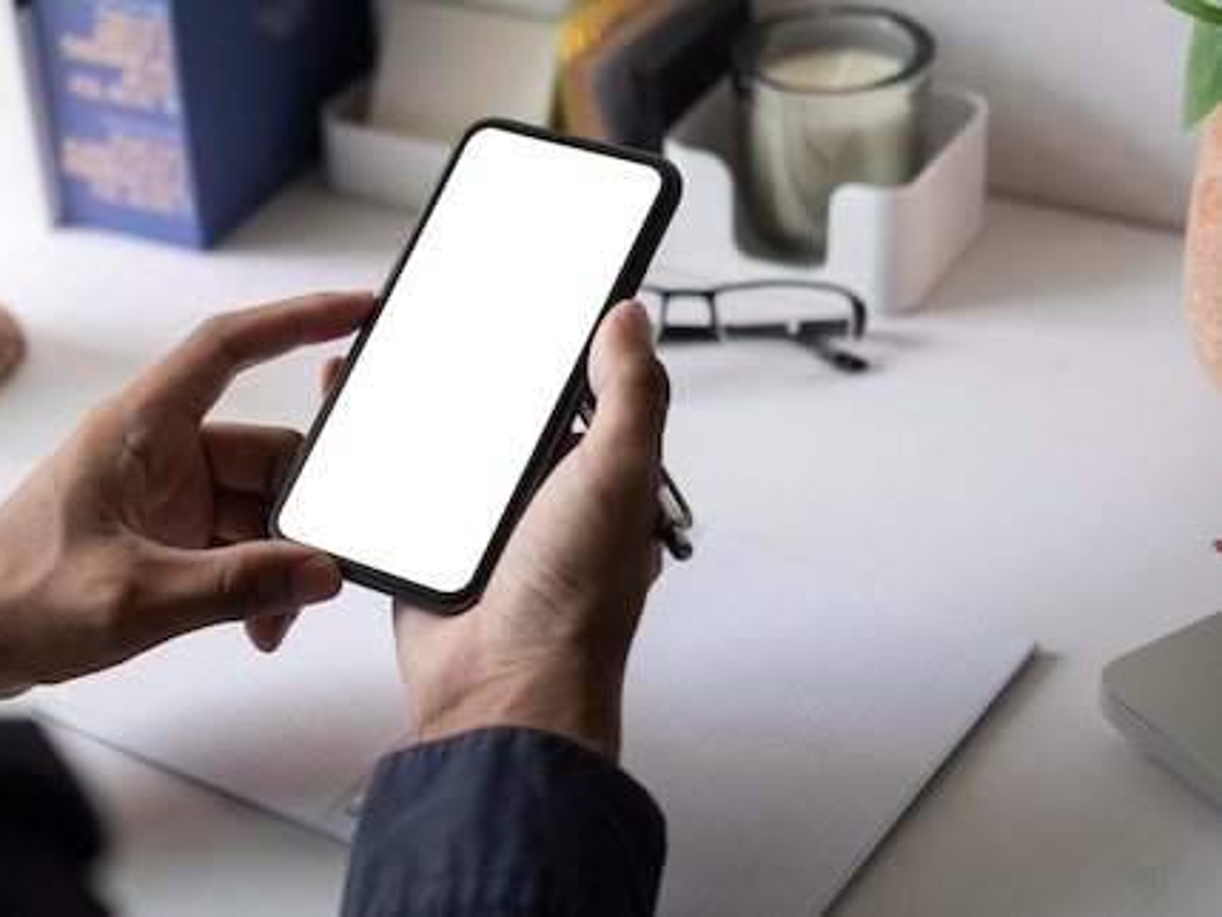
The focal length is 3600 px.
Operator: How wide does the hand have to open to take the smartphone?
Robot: 0.068 metres
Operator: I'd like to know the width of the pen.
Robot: 0.009 metres
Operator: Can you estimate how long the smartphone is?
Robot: 0.155 metres
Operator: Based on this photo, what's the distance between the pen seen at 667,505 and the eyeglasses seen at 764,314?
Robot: 0.234 metres
